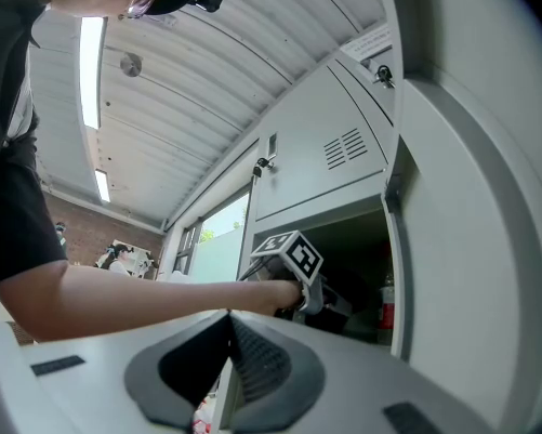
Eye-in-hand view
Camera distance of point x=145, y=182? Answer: 263.2 centimetres
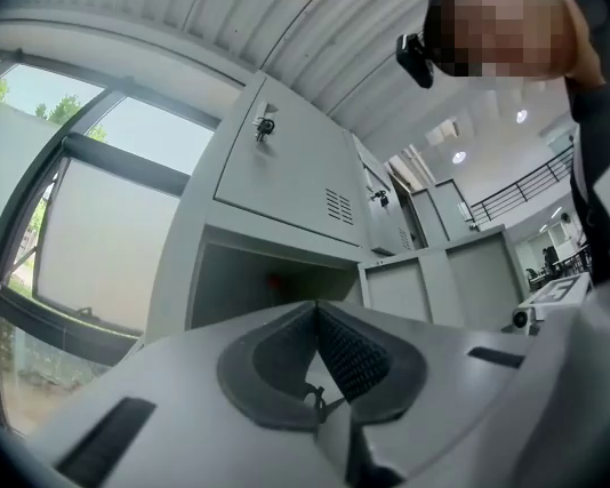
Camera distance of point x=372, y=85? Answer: 114.2 centimetres
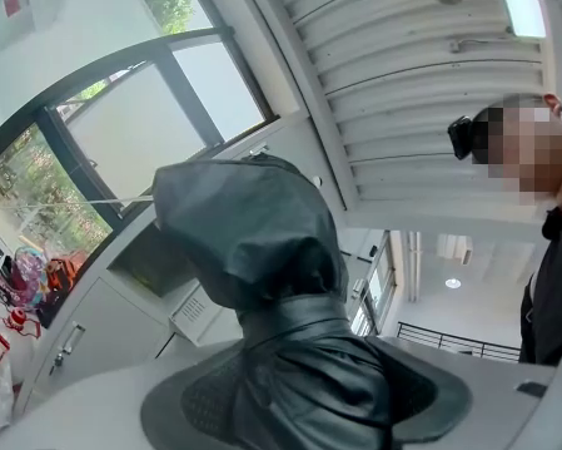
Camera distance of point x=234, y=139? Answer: 156.7 centimetres
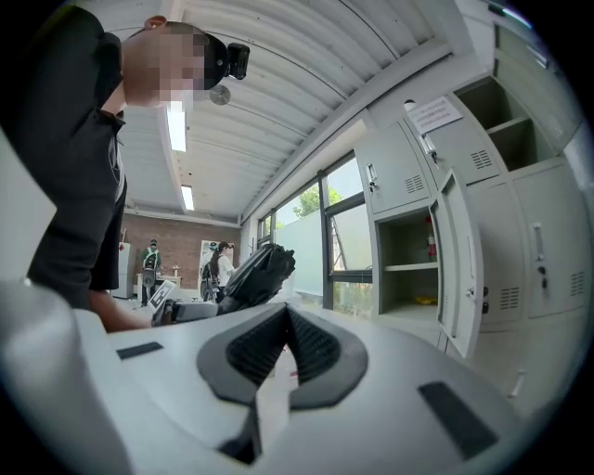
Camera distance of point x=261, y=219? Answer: 433.4 centimetres
